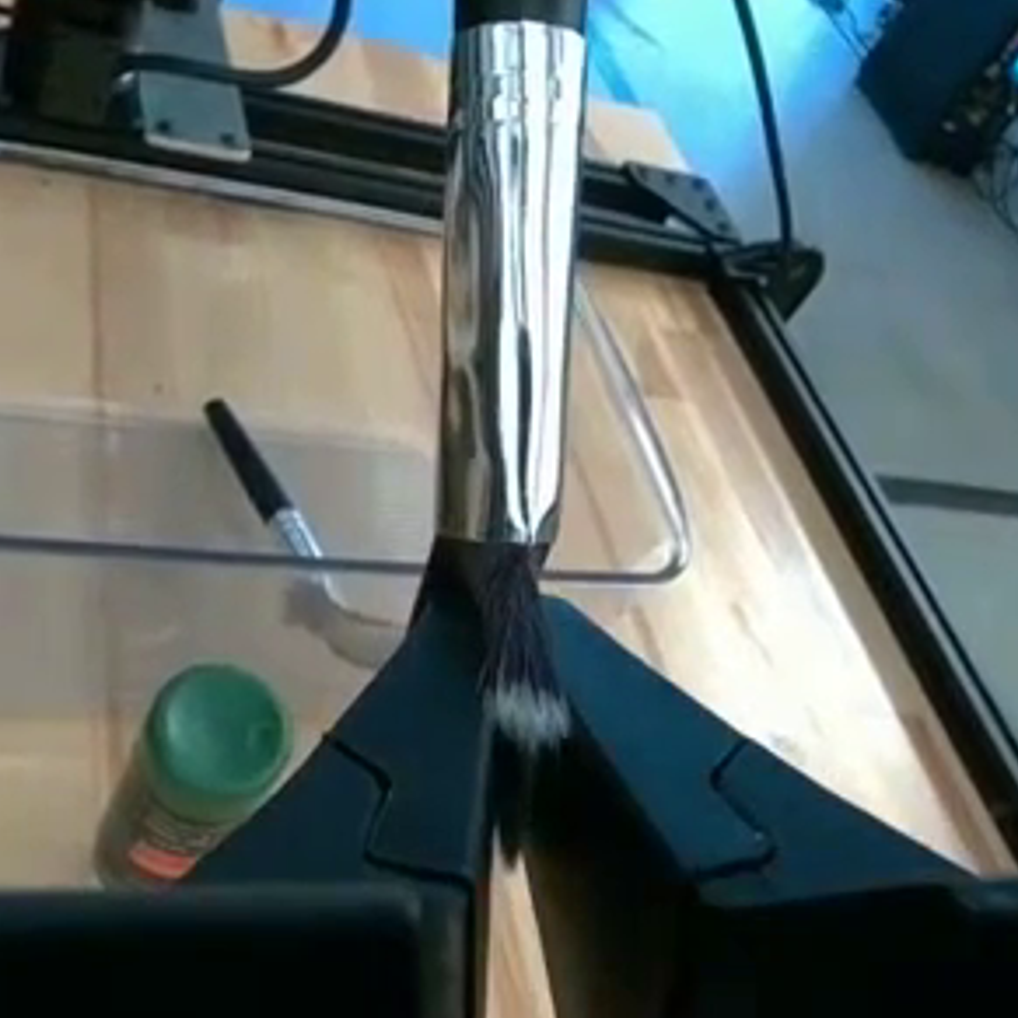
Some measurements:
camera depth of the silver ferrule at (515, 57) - 10.5 cm
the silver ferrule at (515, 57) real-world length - 4.8 cm
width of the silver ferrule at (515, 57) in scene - 1.2 cm
